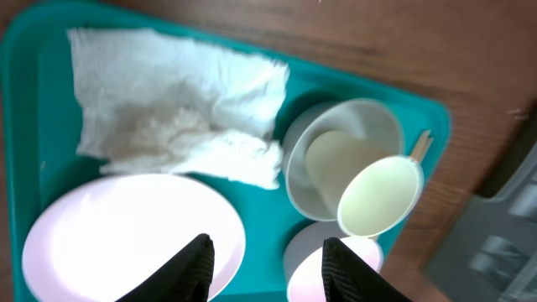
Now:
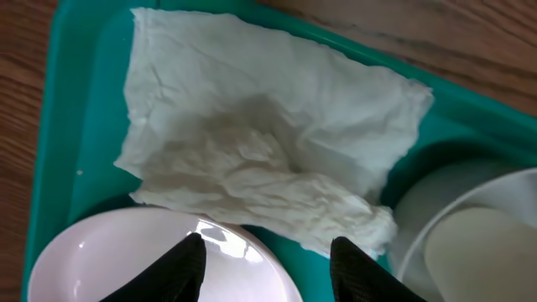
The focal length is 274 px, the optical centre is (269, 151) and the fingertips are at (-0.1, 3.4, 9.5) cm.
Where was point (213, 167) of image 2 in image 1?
[159, 137]
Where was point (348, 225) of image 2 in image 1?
[255, 157]
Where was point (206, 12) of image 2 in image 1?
[128, 27]
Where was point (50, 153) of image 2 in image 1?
[16, 153]
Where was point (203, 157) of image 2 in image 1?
[151, 132]
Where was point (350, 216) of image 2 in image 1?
[255, 151]
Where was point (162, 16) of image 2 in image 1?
[93, 33]
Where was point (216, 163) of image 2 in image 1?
[161, 134]
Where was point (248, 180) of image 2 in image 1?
[185, 142]
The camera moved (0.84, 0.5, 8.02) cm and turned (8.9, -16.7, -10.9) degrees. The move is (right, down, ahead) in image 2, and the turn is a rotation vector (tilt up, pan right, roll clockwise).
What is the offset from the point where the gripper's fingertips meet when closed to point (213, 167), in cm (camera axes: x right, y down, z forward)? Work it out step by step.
Match in image 1: (159, 137)
Lens distortion: small
Corrected for the turn = (159, 137) rotated by (-8.9, 16.7, 10.9) degrees = (244, 167)
Disparity in x = 244 - 213 = 31 px
Pixels from centre = 244 - 269 = -25 px
Depth = (focal length * move right - pixels from centre * move ahead) / disparity = (274 * 0.84 - (-25) * 8.02) / 31 = (230.16 - (-200.5)) / 31 = 430.66 / 31 = 13.9 cm
Right of the camera = (x - centre x) * depth / focal length = (213 - 269) * 13.9 / 274 = -2.8 cm
Down from the camera = (y - centre y) * depth / focal length = (167 - 151) * 13.9 / 274 = 0.8 cm
From the fingertips = (right, down, depth) - fingertips = (-2.8, 0.8, 13.9) - (-0.1, 3.4, 9.5) = (-2.7, -2.6, 4.4) cm
Between the fingers? no
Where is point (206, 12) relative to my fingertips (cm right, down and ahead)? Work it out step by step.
Match in image 1: (128, 27)
Lens distortion: small
Corrected for the turn = (128, 27) rotated by (-8.9, 16.7, 10.9) degrees = (241, 69)
Disparity in y = 69 - 12 = 57 px
Pixels from centre = 69 - 151 = -82 px
Depth = (focal length * move down - pixels from centre * move ahead) / disparity = (274 * 0.5 - (-82) * 8.02) / 57 = (137 - (-657.64)) / 57 = 794.64 / 57 = 13.9 cm
Right of the camera = (x - centre x) * depth / focal length = (206 - 269) * 13.9 / 274 = -3.2 cm
Down from the camera = (y - centre y) * depth / focal length = (12 - 151) * 13.9 / 274 = -7.1 cm
From the fingertips = (right, down, depth) - fingertips = (-3.2, -7.1, 13.9) - (-0.1, 3.4, 9.5) = (-3.1, -10.5, 4.4) cm
Between the fingers? no
